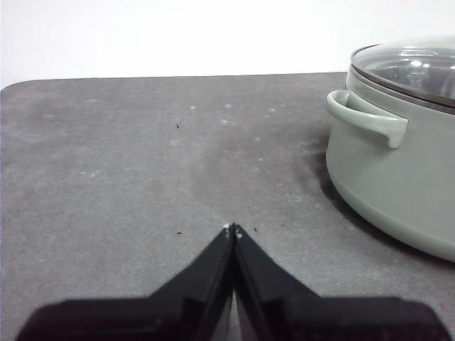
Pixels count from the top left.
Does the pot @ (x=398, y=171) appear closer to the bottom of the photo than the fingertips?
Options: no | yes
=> no
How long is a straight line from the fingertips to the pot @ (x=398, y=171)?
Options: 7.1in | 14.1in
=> 7.1in
